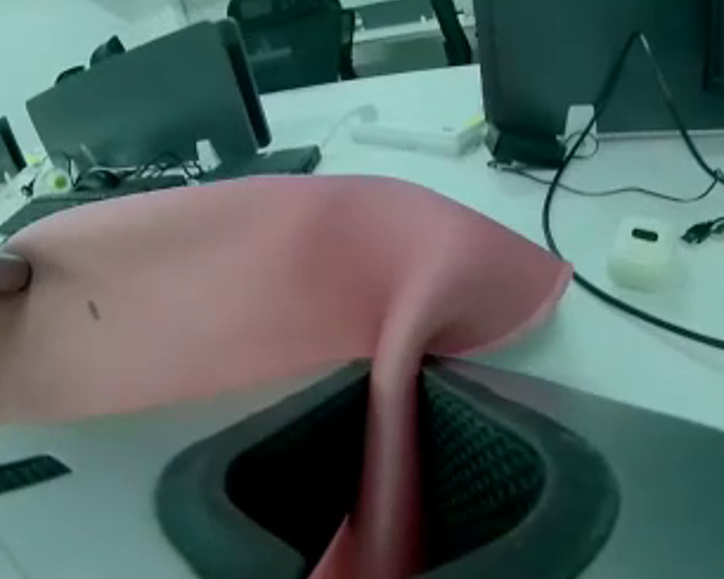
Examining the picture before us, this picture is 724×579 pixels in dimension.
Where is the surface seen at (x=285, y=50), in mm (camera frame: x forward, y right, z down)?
(1054, -295, -817)

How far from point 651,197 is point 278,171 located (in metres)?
0.470

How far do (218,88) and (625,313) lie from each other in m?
0.611

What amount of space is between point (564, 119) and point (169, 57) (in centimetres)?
62.9

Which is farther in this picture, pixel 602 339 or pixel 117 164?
pixel 117 164

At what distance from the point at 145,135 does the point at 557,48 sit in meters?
0.752

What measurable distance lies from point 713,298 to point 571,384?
0.133m

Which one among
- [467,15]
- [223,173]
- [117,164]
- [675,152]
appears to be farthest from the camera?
[467,15]

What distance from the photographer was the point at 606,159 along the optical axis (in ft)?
1.148

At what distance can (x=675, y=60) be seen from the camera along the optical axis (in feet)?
0.855

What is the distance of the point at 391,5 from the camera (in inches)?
97.41

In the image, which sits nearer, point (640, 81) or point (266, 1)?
point (640, 81)

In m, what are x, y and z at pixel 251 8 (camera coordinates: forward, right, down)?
(0.976, -0.423, -0.954)

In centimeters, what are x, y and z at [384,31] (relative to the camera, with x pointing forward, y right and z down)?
(253.6, 15.9, -220.9)

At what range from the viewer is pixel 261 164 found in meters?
0.522

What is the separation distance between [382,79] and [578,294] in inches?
37.51

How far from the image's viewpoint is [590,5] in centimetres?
25.7

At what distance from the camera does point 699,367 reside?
17.5cm

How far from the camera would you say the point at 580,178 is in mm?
339

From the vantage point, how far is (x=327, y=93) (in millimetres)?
935

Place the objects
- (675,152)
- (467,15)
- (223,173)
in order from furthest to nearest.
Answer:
(467,15)
(223,173)
(675,152)

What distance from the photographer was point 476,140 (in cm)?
44.8

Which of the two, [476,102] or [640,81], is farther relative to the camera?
[476,102]
